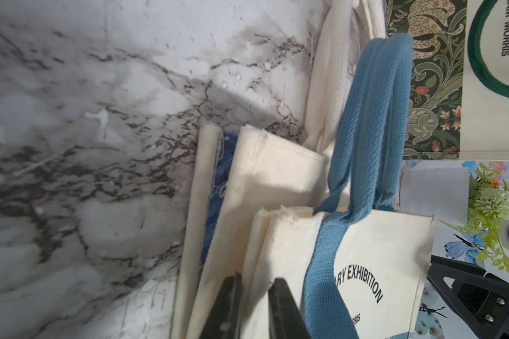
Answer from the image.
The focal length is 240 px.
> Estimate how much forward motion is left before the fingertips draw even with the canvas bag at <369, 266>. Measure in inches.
2.8
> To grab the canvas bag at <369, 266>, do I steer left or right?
right
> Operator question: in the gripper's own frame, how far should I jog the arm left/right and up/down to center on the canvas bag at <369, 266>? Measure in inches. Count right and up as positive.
(3.7, -3.0)
